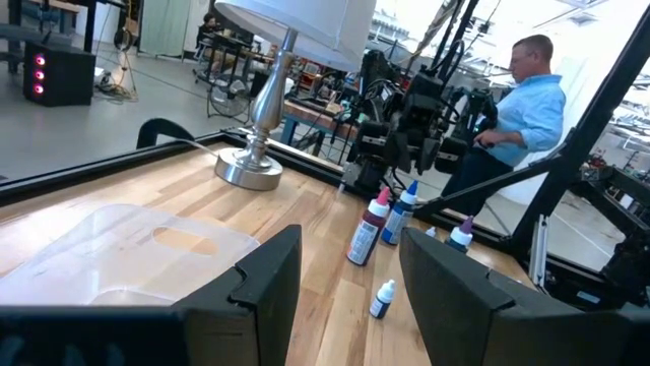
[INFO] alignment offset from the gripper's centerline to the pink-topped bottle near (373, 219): right: 54 millimetres, then down: 146 millimetres
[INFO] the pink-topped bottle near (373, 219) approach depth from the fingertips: 325 millimetres
